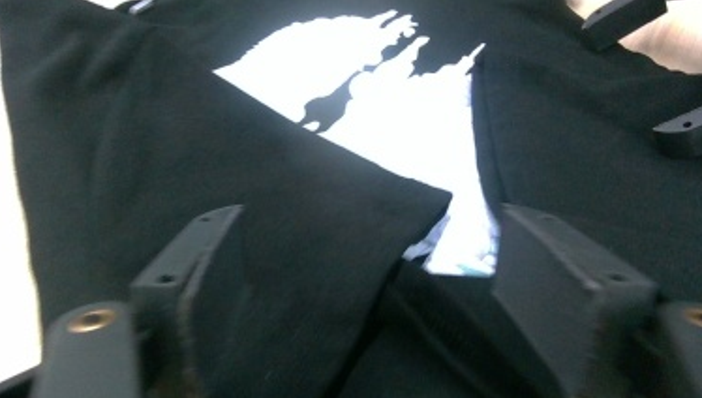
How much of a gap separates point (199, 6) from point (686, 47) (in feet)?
0.99

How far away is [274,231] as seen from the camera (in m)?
0.14

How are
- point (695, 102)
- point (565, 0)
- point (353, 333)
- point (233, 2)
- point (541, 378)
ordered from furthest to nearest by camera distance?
point (565, 0)
point (233, 2)
point (695, 102)
point (353, 333)
point (541, 378)

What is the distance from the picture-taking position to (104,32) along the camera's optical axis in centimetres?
20.4

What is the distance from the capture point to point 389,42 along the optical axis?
24.5 cm

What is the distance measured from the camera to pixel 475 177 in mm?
186

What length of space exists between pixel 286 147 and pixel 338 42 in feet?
0.30

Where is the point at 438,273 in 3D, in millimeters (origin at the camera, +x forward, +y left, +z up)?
(155, -33, -28)

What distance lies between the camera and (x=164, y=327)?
0.07 m

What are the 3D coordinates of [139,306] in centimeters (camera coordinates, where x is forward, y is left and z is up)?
(6.5, 3.5, -1.8)

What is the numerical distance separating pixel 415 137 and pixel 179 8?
0.557ft

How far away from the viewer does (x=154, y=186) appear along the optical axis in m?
0.16

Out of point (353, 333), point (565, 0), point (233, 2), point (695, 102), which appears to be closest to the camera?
point (353, 333)

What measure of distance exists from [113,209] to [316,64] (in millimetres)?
129

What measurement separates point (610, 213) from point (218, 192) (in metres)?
0.16

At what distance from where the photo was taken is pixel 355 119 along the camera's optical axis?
20.4 centimetres

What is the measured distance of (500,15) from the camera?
26.5cm

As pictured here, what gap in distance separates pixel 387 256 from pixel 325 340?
0.108 feet

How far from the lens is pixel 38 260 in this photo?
0.471 ft

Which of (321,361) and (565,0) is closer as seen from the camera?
(321,361)

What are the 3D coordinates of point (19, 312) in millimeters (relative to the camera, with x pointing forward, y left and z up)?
(137, 117, -40)

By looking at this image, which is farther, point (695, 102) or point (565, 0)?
point (565, 0)

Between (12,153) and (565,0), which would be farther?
(565,0)
